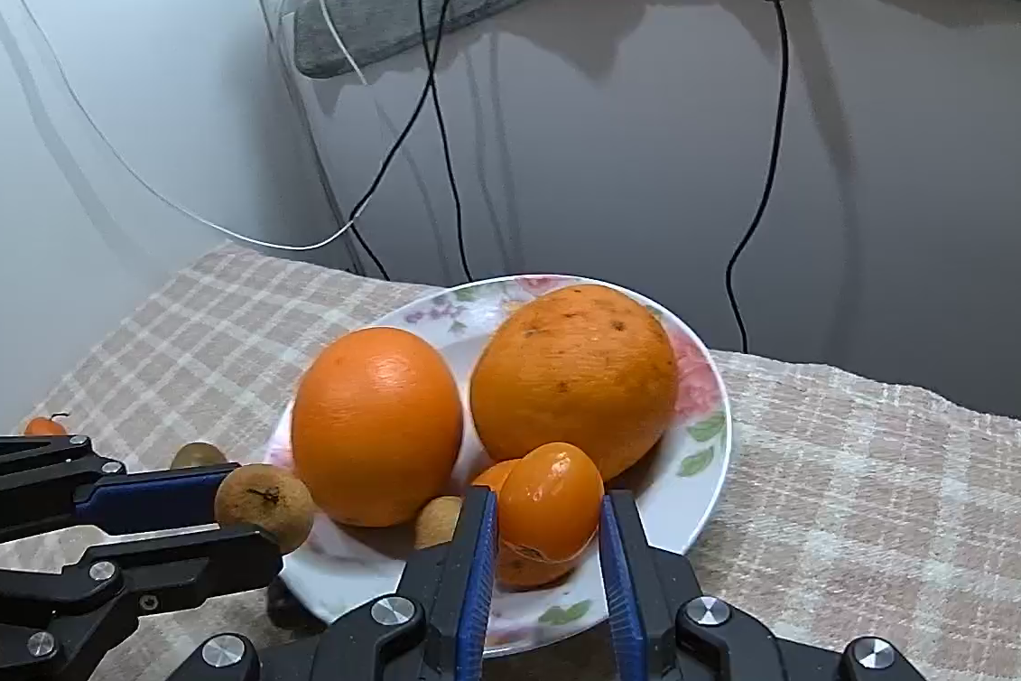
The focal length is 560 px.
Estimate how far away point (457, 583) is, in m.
0.086
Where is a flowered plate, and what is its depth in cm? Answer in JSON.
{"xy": [339, 570], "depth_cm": 17.0}
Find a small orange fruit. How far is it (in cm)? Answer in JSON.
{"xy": [550, 501], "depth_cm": 11.7}
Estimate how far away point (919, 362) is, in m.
0.342
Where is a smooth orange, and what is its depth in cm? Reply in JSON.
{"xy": [375, 407], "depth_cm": 17.1}
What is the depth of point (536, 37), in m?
0.346
